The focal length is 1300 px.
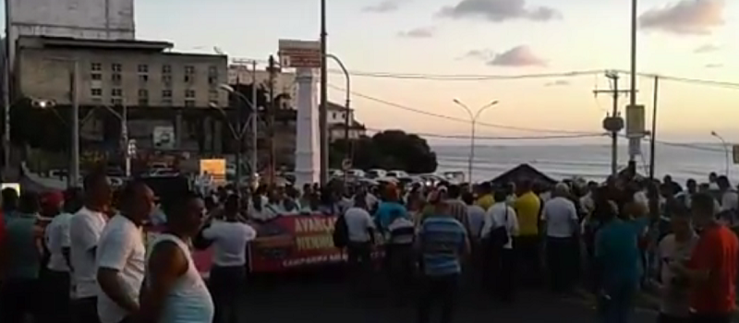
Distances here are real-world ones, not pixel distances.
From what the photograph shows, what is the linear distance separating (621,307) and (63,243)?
5.14 metres

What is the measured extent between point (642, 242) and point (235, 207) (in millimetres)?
4204

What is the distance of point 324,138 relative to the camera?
3672 cm

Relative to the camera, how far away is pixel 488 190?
19.4 meters

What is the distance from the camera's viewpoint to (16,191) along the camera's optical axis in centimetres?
1297

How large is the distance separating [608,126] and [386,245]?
28.3 metres

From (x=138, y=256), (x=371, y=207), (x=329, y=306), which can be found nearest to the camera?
(x=138, y=256)

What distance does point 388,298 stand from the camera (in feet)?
57.3

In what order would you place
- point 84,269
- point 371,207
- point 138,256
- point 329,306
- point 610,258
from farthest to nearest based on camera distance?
point 371,207 → point 329,306 → point 610,258 → point 84,269 → point 138,256

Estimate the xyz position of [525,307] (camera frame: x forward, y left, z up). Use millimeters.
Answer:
(16609, -1989, -1871)

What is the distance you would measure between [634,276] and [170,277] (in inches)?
259

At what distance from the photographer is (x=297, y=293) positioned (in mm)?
18422

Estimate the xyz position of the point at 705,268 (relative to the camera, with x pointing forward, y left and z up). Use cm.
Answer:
(866, -224, -71)

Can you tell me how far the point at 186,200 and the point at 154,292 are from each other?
679 millimetres

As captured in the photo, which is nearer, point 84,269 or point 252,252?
point 84,269

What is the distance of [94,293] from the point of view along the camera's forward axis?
8.96 metres

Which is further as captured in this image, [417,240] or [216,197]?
[216,197]

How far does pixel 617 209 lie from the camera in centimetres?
1352

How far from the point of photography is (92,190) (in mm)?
8664

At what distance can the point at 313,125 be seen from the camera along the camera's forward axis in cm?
3684

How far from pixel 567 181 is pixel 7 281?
515 inches

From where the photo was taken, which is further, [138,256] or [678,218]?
[678,218]

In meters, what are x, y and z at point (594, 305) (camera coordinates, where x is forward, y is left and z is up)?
(16.59, -2.87, -1.83)
